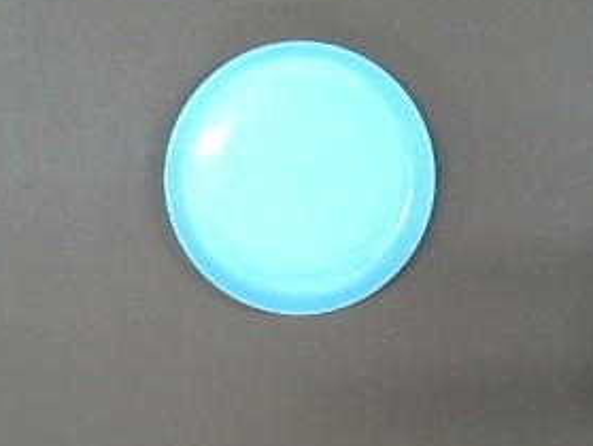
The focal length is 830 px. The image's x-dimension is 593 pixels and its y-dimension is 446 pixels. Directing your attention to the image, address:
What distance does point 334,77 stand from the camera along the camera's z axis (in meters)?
0.579

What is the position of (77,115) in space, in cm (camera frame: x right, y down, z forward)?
(-15.4, -7.4, 58.9)

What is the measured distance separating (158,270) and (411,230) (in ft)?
0.598

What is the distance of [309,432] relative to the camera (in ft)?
1.966

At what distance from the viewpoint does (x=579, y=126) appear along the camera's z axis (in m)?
0.588

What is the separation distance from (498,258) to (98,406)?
1.022ft

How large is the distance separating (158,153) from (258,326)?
0.142 metres

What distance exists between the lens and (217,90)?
576 mm

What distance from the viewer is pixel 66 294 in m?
0.595

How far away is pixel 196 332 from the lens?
0.596 meters

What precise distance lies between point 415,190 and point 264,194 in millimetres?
105

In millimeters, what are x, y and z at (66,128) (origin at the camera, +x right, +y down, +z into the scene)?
(-162, -65, 589)

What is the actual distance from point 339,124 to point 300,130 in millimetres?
27

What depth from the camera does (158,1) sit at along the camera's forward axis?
1.919 feet

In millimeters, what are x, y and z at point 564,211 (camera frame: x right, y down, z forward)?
(190, -7, 591)

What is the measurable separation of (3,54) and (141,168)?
12.3 centimetres

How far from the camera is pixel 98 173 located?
59.0cm

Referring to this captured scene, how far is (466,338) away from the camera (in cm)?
59.6
